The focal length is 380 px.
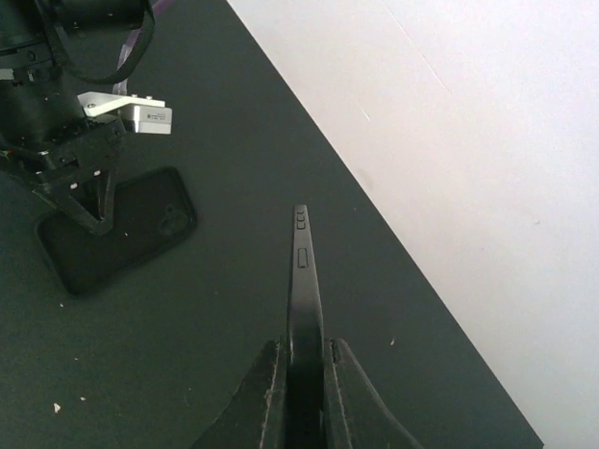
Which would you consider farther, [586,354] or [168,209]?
[586,354]

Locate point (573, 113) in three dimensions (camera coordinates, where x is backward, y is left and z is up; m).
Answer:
(-0.400, -0.290, 0.117)

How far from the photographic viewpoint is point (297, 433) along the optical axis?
0.253 ft

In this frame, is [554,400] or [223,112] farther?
[554,400]

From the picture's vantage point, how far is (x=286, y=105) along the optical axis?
58.2 centimetres

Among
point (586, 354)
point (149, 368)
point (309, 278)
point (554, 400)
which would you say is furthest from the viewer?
point (554, 400)

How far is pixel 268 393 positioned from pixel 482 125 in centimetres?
48.0

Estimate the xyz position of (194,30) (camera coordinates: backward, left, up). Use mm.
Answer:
(-539, 151, 280)

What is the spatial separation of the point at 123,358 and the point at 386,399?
0.311 metres

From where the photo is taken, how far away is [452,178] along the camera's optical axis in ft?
1.674

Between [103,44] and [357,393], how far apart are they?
51.0 cm

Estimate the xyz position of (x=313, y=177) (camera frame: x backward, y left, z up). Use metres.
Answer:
(-0.550, -0.021, 0.069)

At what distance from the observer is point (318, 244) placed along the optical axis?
0.503m

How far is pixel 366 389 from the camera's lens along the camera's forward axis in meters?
0.066

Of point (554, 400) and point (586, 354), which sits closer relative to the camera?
point (586, 354)

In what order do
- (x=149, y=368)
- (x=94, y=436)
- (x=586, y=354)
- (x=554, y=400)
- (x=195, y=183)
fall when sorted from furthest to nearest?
(x=554, y=400), (x=586, y=354), (x=195, y=183), (x=149, y=368), (x=94, y=436)

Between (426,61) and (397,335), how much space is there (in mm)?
358

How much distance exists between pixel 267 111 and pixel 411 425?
1.528ft

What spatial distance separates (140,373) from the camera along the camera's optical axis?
326mm

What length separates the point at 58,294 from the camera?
0.315m

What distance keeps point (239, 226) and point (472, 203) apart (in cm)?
31.0

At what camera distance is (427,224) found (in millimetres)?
562

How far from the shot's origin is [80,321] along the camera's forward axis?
1.037 ft
